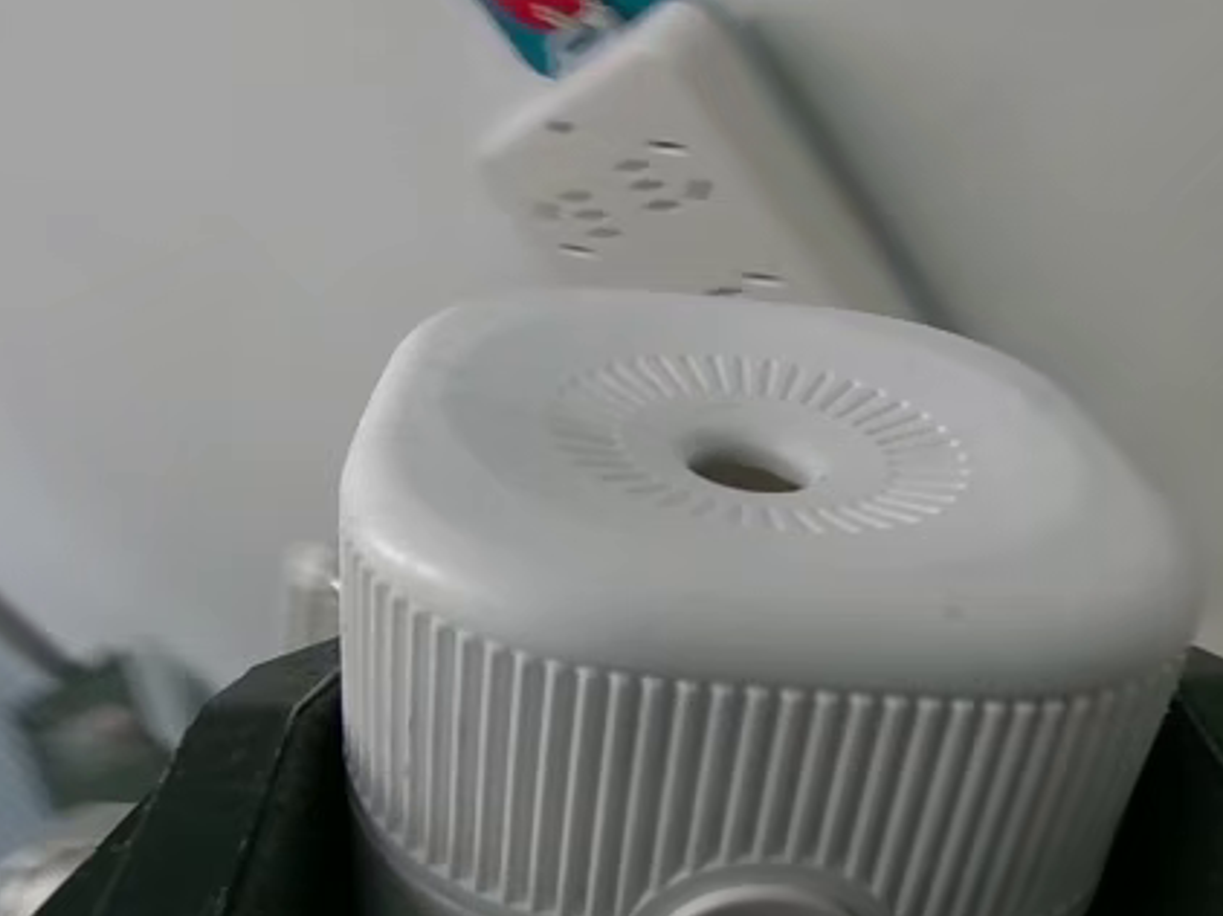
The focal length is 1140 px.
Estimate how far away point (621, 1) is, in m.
0.294
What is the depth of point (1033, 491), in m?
0.076
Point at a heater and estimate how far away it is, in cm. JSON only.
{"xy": [763, 630], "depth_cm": 6.1}
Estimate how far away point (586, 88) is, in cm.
29.4
